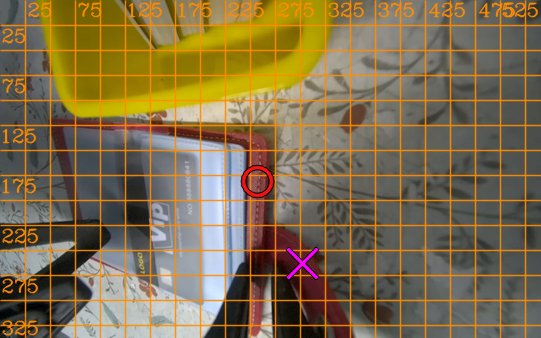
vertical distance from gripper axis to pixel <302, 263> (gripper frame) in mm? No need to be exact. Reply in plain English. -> Relative to where the jaws point in the wrist view, pixel <302, 263> is 13 mm up.
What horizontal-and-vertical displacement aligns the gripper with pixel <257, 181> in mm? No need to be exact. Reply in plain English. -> To point right at pixel <257, 181>, I need to shift 1 mm to the left and 43 mm up.
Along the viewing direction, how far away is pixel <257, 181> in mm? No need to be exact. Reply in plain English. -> Pixel <257, 181> appears at a camera distance of 85 mm.
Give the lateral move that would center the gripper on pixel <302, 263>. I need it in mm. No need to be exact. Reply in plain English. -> I need to move sideways to line up with pixel <302, 263>, and the move is 19 mm to the right.
